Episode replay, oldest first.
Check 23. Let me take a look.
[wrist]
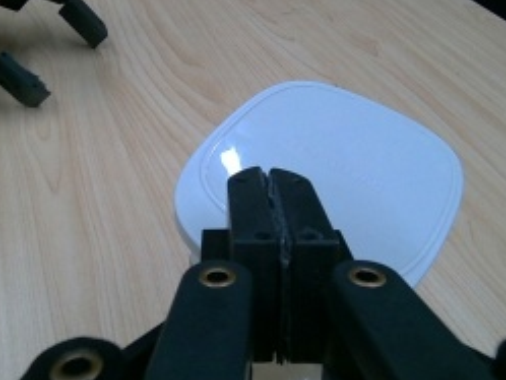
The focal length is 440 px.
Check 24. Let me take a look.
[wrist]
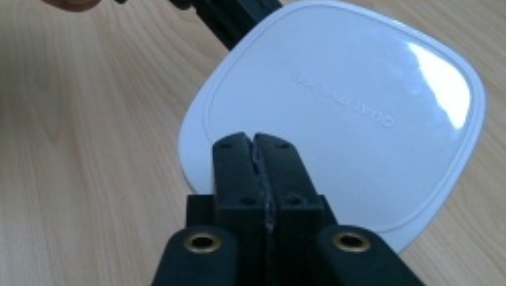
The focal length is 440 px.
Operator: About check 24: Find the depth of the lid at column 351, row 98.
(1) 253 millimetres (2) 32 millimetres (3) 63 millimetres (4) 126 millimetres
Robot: 4
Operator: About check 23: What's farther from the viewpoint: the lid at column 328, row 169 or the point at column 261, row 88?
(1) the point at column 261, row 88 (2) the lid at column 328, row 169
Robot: 1
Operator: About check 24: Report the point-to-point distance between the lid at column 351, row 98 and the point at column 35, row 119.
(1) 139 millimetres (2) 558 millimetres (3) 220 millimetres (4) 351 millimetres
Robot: 3
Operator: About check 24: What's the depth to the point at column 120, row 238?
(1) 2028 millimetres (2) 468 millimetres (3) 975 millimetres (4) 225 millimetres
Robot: 4
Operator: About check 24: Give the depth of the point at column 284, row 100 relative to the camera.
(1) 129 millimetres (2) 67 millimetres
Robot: 1
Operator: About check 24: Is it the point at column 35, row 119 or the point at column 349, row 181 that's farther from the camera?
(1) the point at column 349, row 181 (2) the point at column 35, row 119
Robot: 2
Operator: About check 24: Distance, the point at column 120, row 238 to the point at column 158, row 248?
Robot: 21 millimetres.
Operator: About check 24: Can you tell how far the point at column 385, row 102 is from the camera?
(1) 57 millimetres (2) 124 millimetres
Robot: 2
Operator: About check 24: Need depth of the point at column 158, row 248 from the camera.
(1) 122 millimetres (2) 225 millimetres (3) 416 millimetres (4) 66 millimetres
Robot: 2
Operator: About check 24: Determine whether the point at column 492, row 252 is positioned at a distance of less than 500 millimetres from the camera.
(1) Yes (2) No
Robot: 1
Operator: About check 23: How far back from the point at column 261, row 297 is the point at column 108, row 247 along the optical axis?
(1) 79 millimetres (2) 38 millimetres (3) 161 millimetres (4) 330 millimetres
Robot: 3
